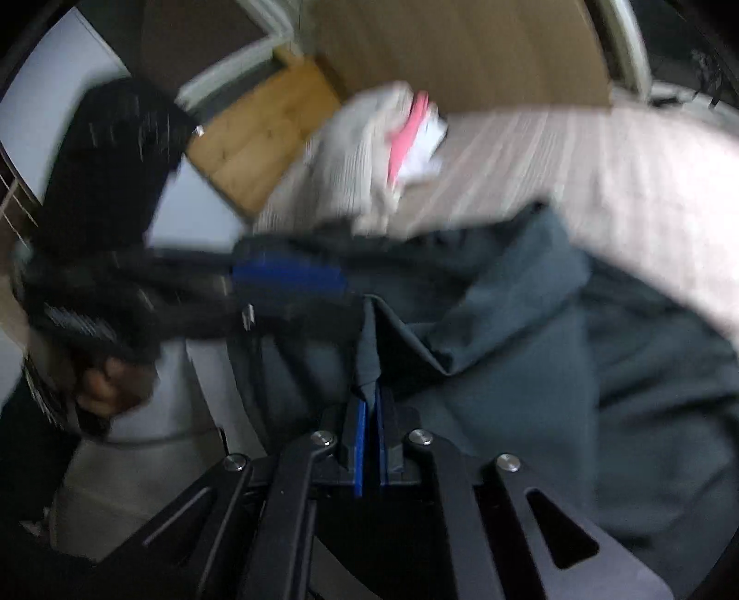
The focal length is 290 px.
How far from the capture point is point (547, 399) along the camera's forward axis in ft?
0.374

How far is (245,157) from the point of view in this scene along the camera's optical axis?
1.666 ft

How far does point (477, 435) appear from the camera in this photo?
0.376 ft

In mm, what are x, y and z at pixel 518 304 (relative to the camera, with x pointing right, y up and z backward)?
(80, 1, -137)

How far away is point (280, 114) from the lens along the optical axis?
1.708 ft

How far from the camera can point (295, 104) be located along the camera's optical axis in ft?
1.746

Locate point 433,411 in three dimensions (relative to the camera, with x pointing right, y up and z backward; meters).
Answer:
(0.030, -0.049, -0.124)

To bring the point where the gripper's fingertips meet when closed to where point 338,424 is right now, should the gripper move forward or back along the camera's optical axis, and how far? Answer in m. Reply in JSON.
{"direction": "back", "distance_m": 0.039}

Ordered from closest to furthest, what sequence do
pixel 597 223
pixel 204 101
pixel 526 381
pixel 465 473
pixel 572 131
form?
pixel 465 473 < pixel 526 381 < pixel 597 223 < pixel 572 131 < pixel 204 101

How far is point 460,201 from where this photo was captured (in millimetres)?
302

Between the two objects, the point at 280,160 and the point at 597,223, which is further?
the point at 280,160

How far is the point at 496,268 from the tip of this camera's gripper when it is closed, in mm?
92

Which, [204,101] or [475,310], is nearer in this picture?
[475,310]

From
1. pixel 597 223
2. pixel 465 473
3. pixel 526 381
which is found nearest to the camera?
pixel 465 473

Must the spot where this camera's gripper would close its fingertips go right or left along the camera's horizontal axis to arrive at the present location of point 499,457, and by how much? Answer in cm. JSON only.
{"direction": "right", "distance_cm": 3.6}

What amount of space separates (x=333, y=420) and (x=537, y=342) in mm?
108

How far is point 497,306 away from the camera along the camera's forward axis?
5.39 inches

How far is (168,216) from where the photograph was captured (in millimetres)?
451

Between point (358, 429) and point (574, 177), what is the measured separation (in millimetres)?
322

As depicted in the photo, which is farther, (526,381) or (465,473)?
(526,381)

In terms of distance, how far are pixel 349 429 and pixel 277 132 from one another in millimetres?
654

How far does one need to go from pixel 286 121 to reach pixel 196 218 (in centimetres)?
29.9

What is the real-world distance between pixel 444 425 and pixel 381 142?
31.2 cm

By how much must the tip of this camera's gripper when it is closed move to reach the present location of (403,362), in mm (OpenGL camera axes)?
(16, 9, -9)

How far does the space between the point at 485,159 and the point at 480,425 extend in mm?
347

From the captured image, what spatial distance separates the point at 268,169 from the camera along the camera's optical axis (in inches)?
21.41

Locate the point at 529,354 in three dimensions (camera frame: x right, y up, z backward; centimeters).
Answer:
(8.1, -2.4, -12.6)
